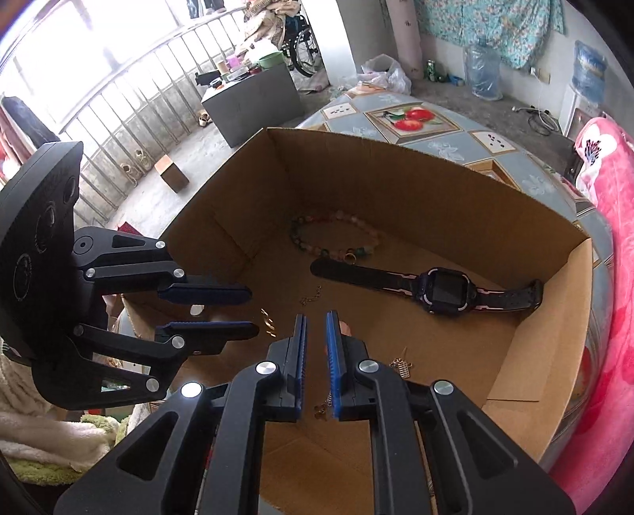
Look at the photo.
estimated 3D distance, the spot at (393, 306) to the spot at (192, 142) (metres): 2.249
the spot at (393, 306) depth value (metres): 0.212
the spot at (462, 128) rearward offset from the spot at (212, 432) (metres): 0.243
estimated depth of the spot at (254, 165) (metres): 0.231
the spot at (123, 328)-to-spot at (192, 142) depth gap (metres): 1.489
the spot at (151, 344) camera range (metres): 0.100
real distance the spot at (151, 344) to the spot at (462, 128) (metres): 0.468
